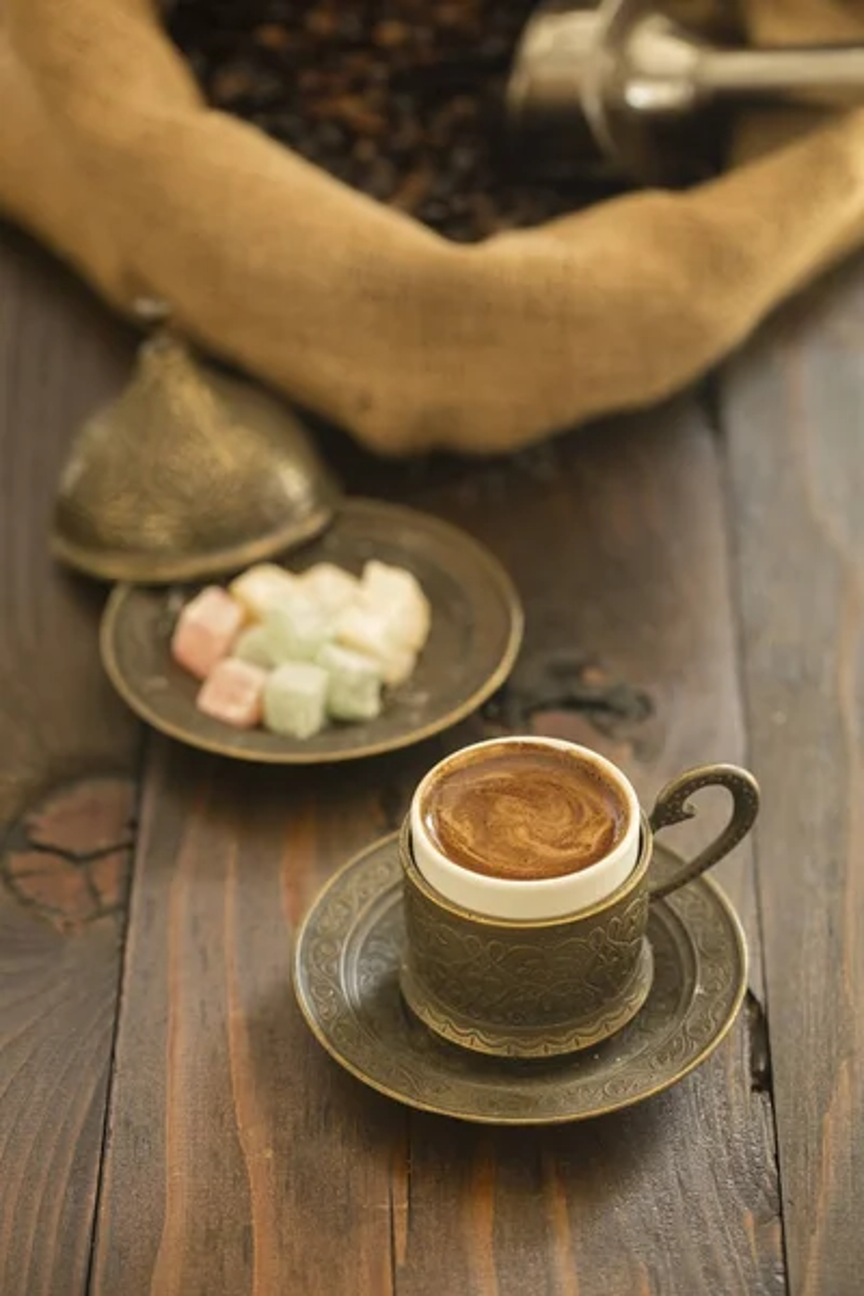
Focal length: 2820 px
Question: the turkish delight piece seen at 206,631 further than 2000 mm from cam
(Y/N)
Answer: N.

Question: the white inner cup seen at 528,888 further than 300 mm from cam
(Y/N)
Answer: Y.

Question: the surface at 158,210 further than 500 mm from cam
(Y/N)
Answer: Y.

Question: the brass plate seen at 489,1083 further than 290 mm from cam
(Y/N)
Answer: Y.

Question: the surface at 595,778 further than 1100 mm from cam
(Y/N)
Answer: N.

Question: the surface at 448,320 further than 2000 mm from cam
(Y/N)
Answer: N.

